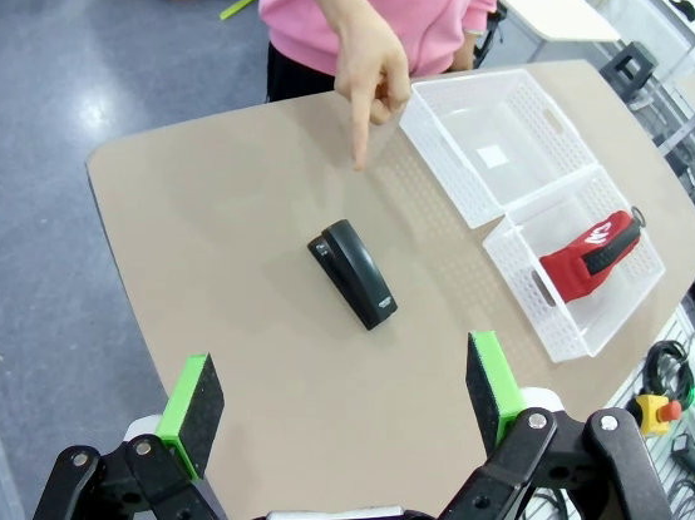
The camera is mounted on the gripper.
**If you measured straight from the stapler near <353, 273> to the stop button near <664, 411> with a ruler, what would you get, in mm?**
688 mm

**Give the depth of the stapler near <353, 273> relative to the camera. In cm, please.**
46.3 cm

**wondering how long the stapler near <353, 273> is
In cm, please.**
11.1 cm

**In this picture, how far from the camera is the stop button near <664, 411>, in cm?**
60.2 cm

